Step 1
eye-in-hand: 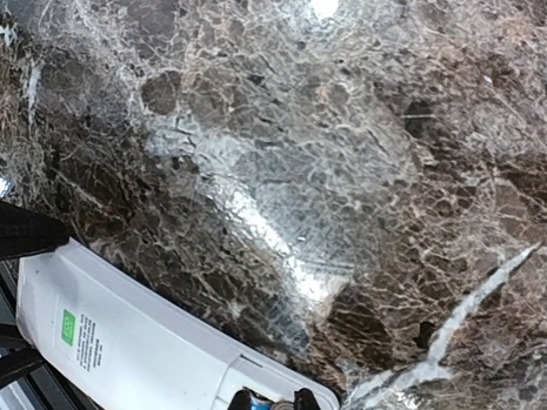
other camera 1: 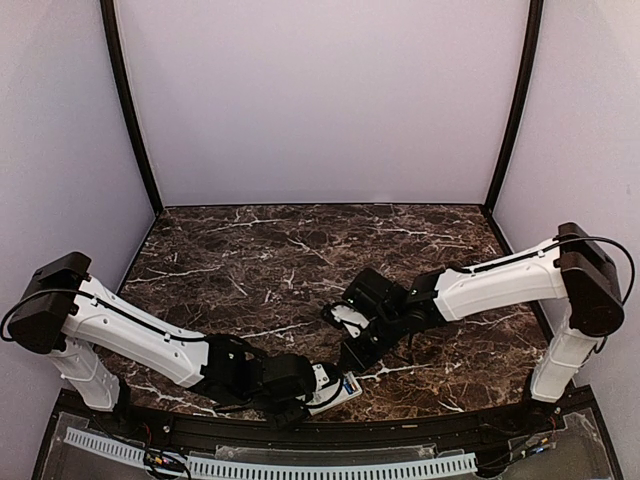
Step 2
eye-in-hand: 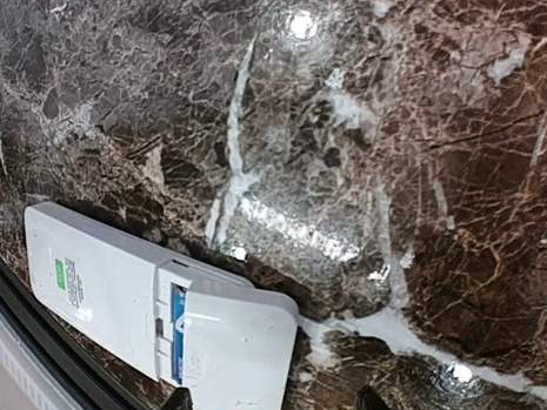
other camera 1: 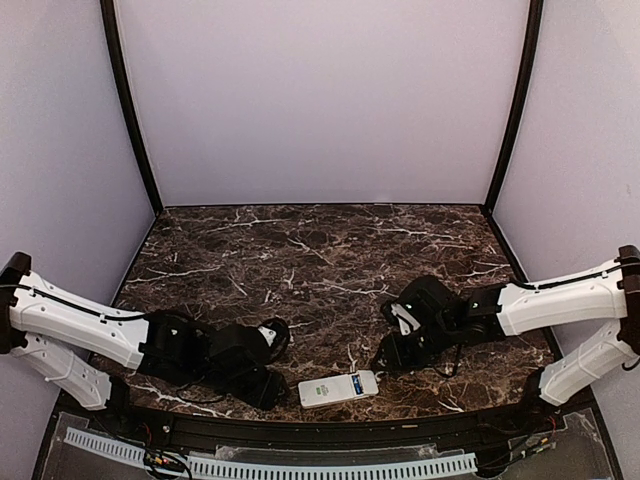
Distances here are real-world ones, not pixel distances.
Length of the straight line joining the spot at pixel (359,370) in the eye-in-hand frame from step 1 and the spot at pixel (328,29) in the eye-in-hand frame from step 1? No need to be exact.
10 centimeters.
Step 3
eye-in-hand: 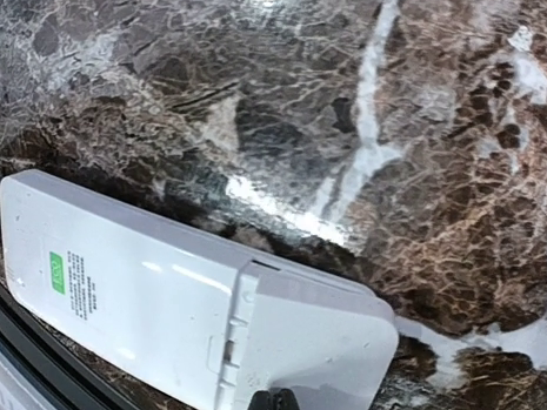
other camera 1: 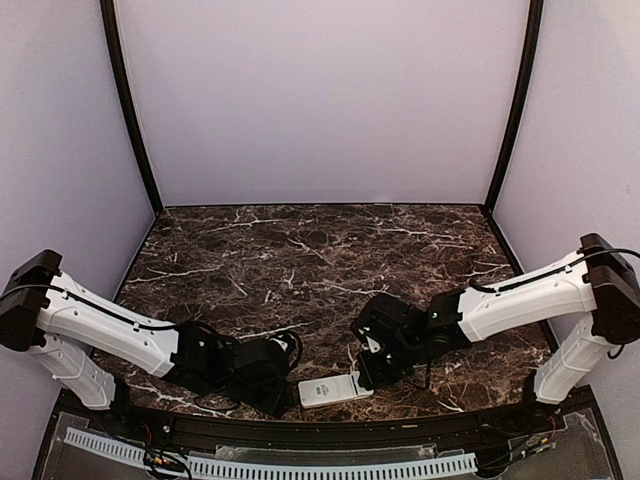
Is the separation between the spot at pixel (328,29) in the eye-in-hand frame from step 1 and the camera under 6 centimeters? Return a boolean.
False
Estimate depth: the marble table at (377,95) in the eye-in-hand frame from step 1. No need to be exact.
11 centimeters.
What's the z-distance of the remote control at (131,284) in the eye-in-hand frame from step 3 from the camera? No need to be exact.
11 centimeters.
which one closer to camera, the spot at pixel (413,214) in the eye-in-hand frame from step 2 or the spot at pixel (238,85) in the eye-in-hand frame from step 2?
The spot at pixel (413,214) in the eye-in-hand frame from step 2.
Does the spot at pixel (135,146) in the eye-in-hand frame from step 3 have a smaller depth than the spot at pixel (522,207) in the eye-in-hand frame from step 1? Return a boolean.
False
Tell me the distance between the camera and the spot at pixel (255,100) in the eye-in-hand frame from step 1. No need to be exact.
12 centimeters.
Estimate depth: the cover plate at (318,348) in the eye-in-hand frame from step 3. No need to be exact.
9 centimeters.
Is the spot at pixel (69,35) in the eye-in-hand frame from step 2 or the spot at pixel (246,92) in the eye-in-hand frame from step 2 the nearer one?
The spot at pixel (246,92) in the eye-in-hand frame from step 2.
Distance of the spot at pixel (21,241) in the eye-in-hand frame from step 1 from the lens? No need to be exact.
12 centimeters.
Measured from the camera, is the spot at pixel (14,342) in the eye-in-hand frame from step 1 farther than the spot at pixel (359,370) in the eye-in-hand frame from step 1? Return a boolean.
True
